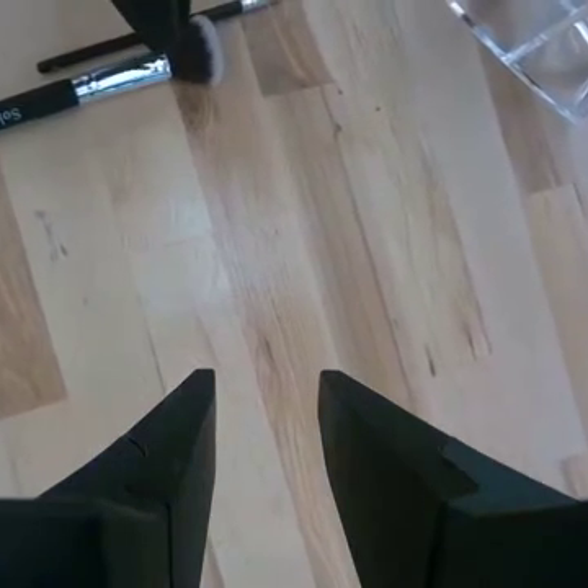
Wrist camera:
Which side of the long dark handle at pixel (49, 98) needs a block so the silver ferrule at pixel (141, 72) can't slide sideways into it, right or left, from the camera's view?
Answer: Right
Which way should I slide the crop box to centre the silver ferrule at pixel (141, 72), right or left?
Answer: Left
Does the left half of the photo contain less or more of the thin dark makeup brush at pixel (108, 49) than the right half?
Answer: More
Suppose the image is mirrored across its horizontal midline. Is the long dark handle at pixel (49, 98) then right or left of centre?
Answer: Left
